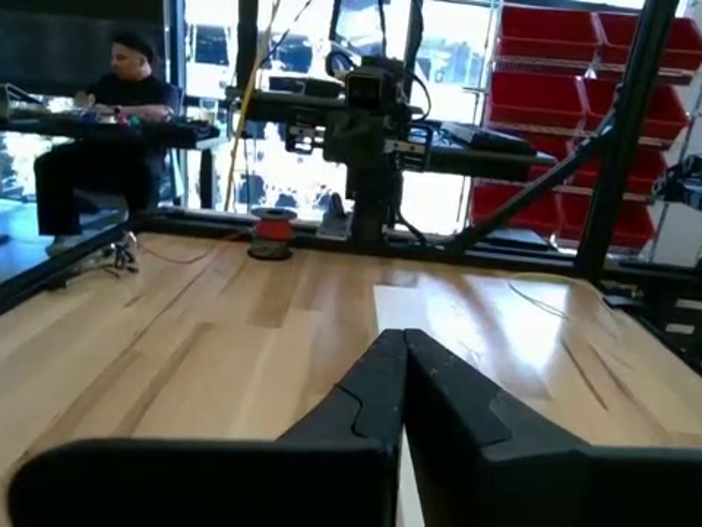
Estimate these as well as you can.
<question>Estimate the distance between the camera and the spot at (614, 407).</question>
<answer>The camera is 45.0 centimetres from the spot at (614, 407).</answer>
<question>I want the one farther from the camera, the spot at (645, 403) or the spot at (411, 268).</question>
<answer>The spot at (411, 268), I'd say.</answer>
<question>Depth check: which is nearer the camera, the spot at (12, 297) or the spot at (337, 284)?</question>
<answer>The spot at (12, 297) is closest.</answer>
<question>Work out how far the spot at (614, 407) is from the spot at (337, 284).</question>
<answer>I'd say 38.0 centimetres.</answer>
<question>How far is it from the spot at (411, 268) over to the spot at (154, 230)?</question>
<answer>Roughly 47.4 centimetres in a straight line.</answer>
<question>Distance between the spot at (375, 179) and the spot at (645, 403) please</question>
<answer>That's roughly 47.8 centimetres.</answer>
